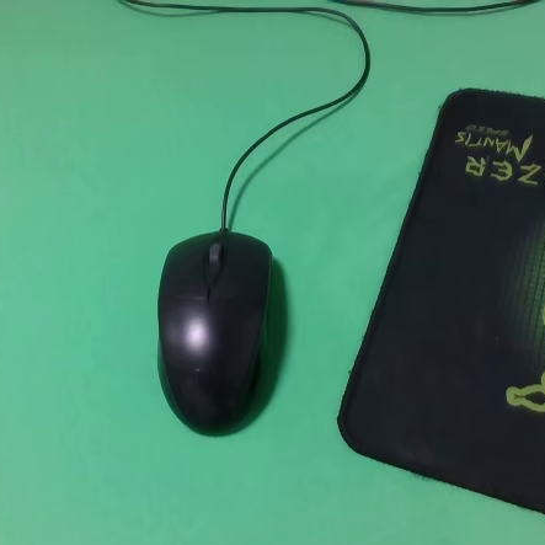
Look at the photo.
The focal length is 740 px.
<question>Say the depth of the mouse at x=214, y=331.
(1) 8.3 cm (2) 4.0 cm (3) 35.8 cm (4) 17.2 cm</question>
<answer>(3)</answer>
